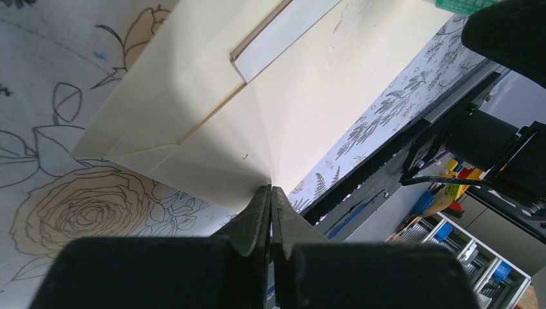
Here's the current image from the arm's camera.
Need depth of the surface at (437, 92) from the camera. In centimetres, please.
26.3 centimeters

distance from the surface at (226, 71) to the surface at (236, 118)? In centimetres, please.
2.0 centimeters

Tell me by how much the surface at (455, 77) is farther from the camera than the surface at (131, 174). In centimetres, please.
18.7 centimeters

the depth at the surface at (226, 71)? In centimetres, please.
8.9 centimeters

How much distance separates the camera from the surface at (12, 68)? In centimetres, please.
5.6 centimeters

